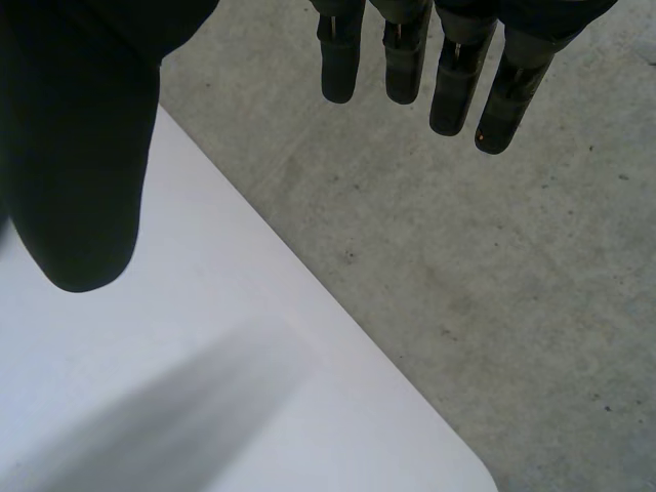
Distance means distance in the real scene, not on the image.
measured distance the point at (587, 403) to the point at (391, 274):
35 cm
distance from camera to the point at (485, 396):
65 cm
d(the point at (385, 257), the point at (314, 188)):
17 cm
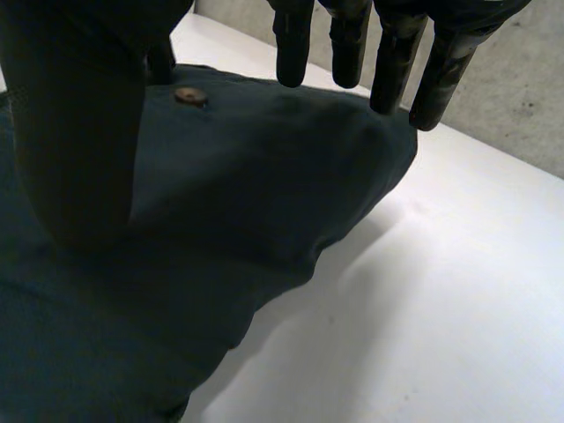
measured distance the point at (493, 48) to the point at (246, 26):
52 cm
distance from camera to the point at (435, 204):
38 cm
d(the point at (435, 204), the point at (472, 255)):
7 cm
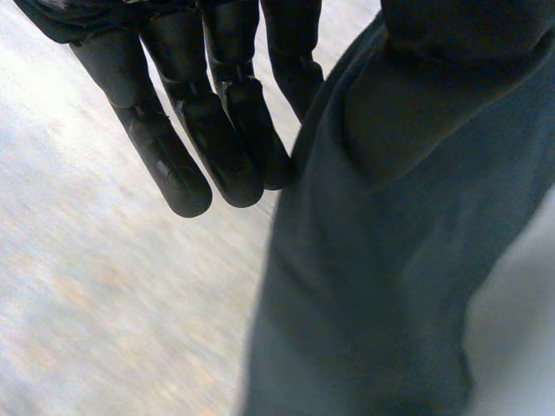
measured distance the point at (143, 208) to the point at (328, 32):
50 cm
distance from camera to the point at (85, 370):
50 cm
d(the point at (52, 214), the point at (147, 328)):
24 cm
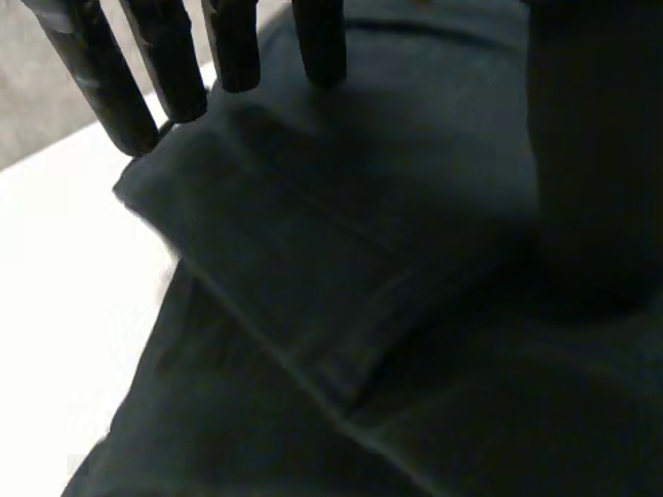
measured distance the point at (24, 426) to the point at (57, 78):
44 cm
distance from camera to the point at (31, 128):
58 cm
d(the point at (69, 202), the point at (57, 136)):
19 cm
